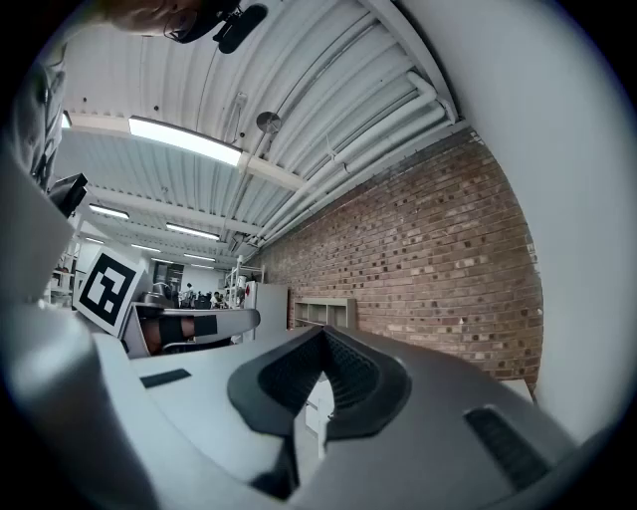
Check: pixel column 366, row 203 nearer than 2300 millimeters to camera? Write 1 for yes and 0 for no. 1
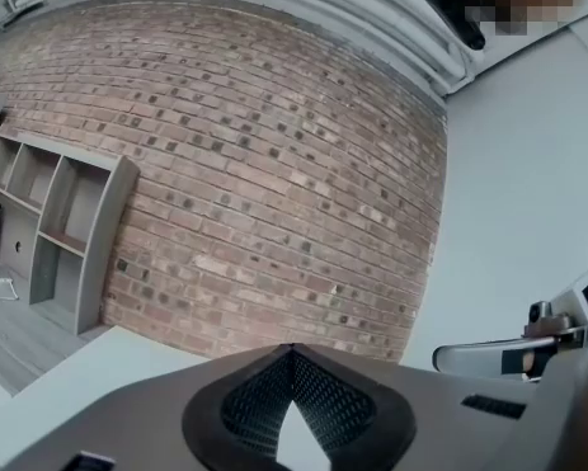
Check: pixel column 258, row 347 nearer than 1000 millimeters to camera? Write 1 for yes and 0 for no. 1
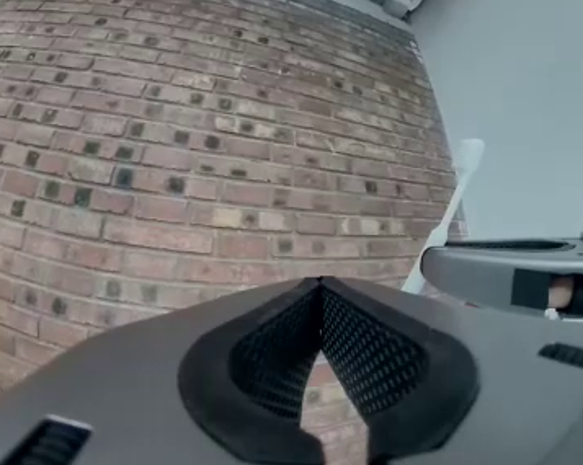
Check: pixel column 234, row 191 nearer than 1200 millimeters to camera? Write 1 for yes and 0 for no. 1
